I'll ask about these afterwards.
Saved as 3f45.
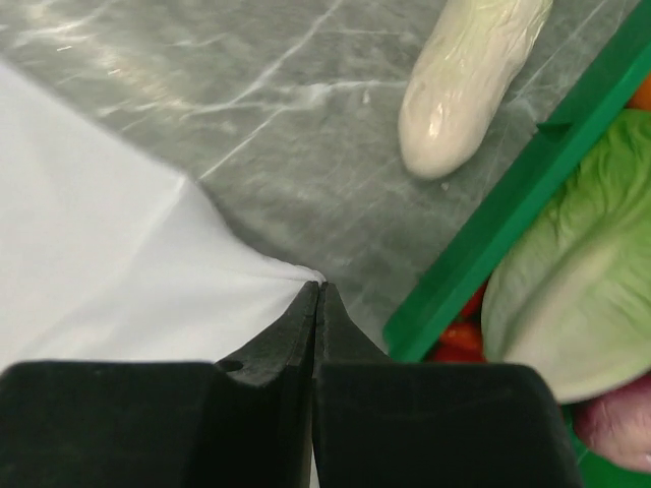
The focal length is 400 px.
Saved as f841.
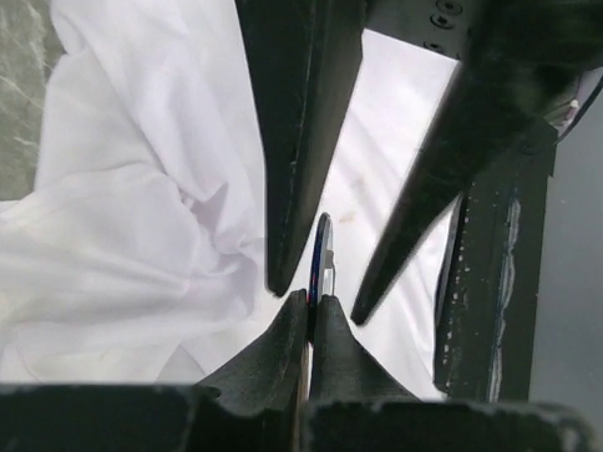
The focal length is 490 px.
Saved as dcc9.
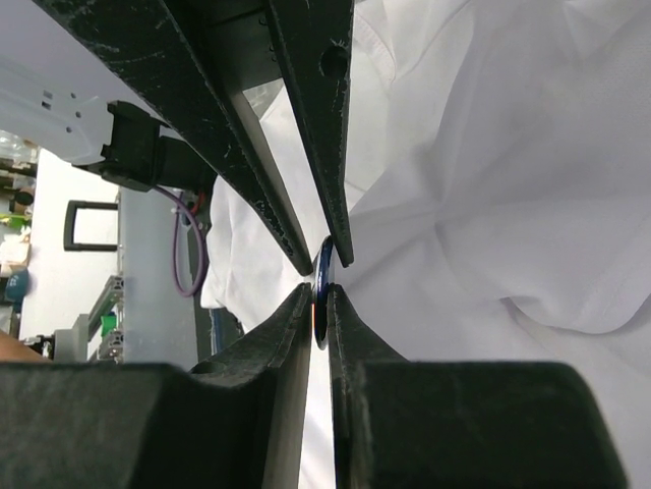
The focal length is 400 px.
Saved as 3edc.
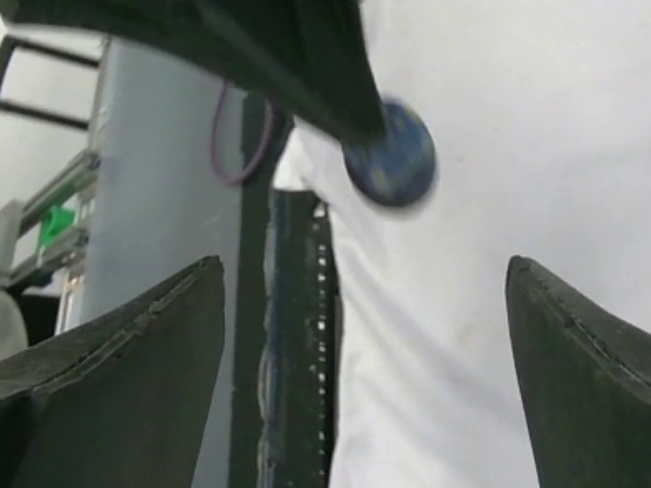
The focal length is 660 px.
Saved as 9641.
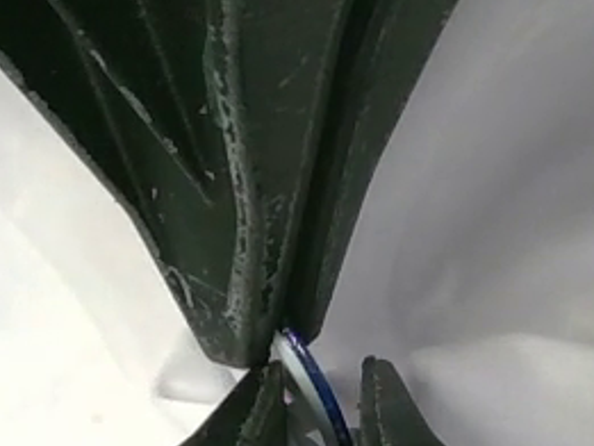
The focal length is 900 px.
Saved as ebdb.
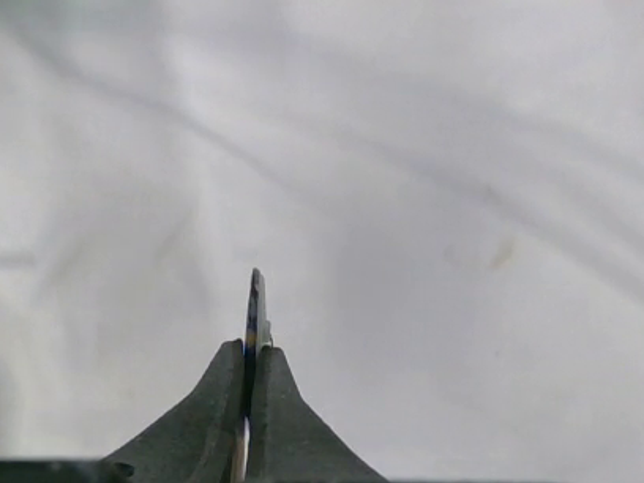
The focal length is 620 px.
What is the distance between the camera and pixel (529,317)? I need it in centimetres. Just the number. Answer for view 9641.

18.2

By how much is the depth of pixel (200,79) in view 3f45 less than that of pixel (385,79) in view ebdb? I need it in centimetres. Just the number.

11.9

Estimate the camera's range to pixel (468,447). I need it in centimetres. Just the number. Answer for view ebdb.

30.5

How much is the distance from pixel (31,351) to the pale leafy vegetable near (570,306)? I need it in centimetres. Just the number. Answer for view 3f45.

29.6

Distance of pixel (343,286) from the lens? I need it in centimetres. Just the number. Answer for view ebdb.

32.4

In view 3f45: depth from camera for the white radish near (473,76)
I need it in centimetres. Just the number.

21.0

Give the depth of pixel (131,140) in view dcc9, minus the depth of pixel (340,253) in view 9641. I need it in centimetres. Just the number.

30.6

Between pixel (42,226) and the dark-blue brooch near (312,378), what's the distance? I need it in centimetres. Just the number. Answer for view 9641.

15.9

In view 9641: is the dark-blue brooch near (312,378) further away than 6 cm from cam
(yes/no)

yes

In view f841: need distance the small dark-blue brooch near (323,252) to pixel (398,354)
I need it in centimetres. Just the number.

29.2

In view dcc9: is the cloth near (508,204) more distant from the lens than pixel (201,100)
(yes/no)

yes

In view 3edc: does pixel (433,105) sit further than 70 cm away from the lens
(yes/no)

no

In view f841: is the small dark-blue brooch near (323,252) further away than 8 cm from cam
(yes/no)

yes

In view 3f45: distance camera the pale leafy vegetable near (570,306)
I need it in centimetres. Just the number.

19.4

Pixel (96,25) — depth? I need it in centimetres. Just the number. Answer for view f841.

33.8

